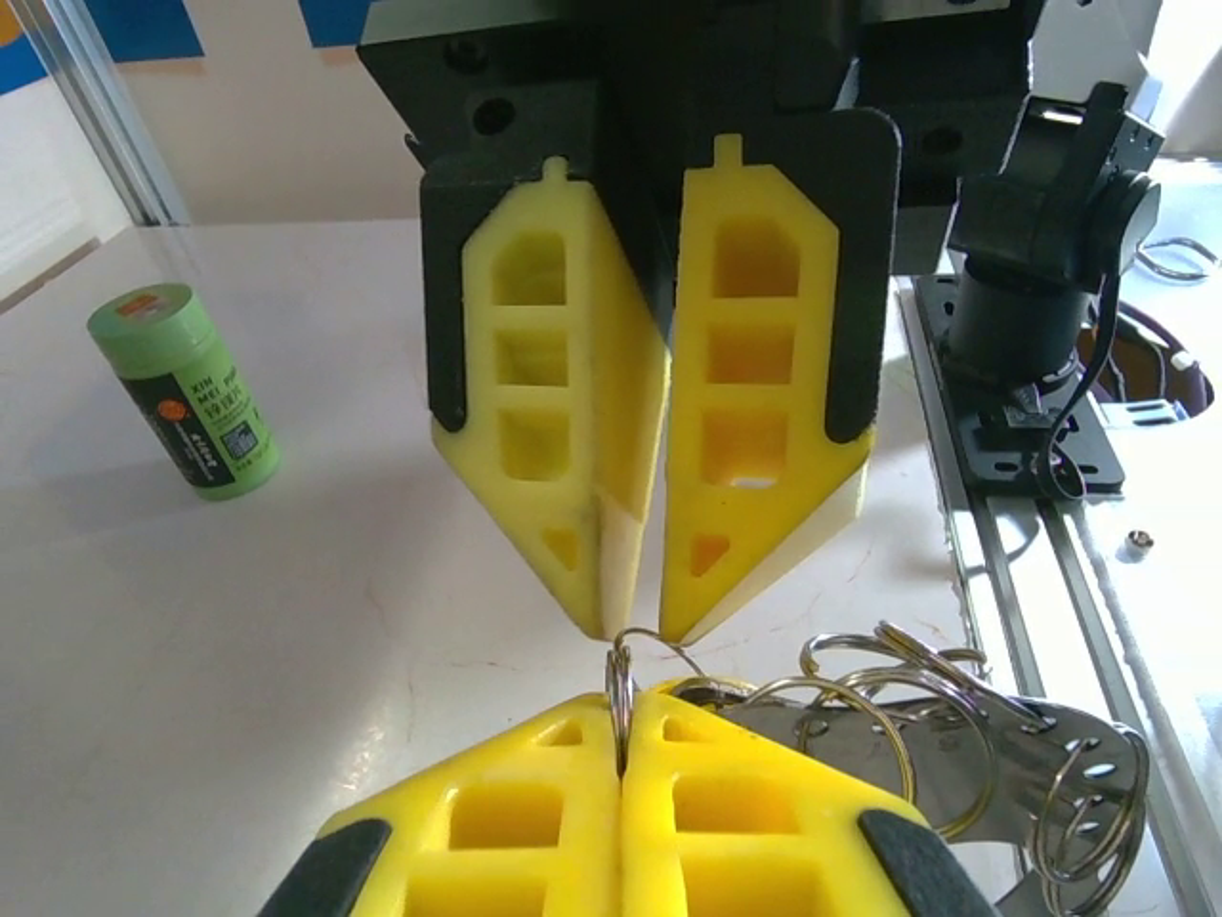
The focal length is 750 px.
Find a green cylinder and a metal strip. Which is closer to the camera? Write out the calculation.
Green cylinder: at (155, 333), depth ≈ 34.5 cm
Metal strip: at (83, 75), depth ≈ 69.6 cm
Depths: 34.5 < 69.6
Answer: green cylinder
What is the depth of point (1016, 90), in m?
0.107
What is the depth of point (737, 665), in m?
0.301
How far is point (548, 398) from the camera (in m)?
0.103
